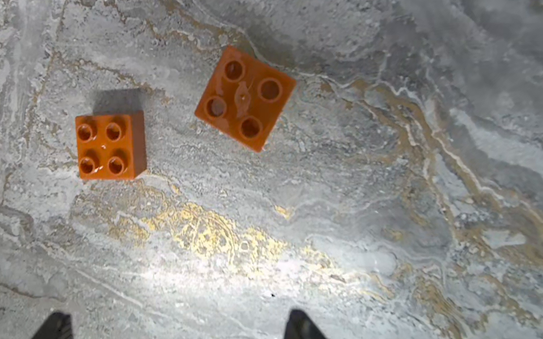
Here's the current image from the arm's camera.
Query: Say the depth of pixel (111, 215). (in m) No need to be exact.
Result: 0.21
Query: farther from camera: pixel (533, 21) than pixel (140, 270)?
Result: No.
Query: Pixel (533, 21) to pixel (524, 184), how far in m? No need to be exact.
Result: 0.07
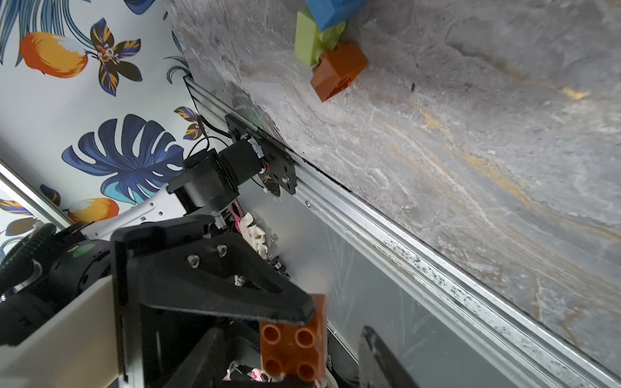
Query: Say the depth of pixel (12, 234). (in m) No need to be exact.
Result: 0.48
Query: farther from camera: pixel (83, 214) than pixel (485, 189)?
Result: Yes.
Query: Pixel (12, 234) to pixel (75, 9), how far in m? No need to be exact.
Result: 0.43
